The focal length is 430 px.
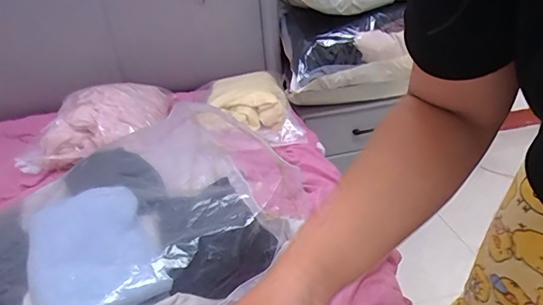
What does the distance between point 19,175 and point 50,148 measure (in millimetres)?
102

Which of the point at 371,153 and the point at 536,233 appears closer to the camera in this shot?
the point at 371,153

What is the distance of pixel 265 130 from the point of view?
103.6cm

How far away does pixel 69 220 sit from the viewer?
585 mm

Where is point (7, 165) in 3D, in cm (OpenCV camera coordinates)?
(-62.2, 3.0, 101.5)

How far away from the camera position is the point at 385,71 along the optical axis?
1227 mm

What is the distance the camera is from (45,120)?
4.188ft

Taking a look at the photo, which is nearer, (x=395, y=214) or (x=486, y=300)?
(x=395, y=214)

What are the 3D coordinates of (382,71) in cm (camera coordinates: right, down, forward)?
(31.5, -23.0, 122.7)

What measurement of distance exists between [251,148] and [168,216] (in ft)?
1.399

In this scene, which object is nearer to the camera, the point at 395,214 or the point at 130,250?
the point at 395,214

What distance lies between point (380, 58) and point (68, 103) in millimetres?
813

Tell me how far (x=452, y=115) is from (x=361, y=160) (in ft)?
0.291

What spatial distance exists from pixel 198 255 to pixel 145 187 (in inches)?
6.06

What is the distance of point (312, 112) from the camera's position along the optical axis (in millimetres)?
1269

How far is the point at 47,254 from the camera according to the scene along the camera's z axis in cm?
54.0

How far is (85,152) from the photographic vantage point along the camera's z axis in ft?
3.169

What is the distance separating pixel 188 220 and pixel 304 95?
29.32 inches

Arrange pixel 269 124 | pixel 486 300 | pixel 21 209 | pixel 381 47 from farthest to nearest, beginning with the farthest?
pixel 381 47
pixel 269 124
pixel 21 209
pixel 486 300

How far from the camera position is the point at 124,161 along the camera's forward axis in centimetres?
71.6

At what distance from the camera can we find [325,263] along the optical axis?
12.65 inches

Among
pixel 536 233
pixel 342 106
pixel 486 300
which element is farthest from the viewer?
pixel 342 106

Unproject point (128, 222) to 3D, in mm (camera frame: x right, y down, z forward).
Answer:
(-193, 95, 583)
